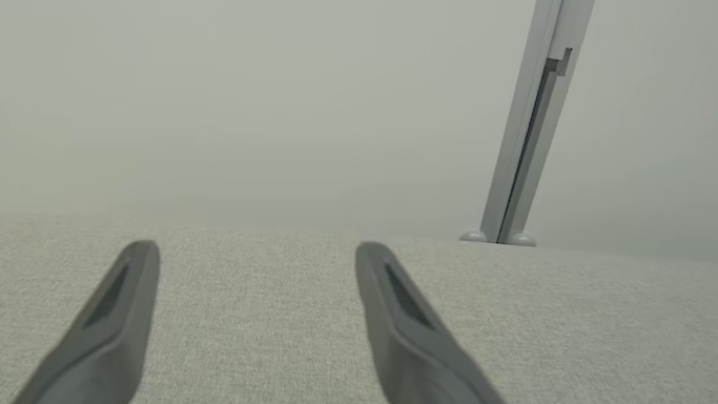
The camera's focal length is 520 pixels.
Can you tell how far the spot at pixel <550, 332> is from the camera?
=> 0.350 m
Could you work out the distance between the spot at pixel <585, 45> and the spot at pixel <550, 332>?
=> 0.473 m
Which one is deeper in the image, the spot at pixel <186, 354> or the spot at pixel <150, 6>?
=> the spot at pixel <150, 6>
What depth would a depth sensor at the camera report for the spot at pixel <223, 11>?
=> 0.643 m
